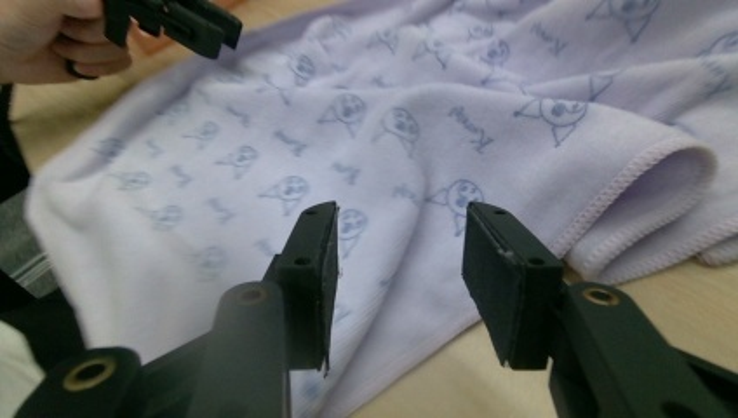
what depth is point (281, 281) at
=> 76 millimetres
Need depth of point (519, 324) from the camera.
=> 75 millimetres
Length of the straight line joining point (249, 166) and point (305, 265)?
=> 194 millimetres
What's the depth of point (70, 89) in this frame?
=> 408 millimetres
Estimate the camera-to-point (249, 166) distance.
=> 253 millimetres
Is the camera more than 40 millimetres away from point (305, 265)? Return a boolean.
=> true
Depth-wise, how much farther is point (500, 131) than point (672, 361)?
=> 145 millimetres
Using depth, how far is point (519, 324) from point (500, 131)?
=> 145 millimetres
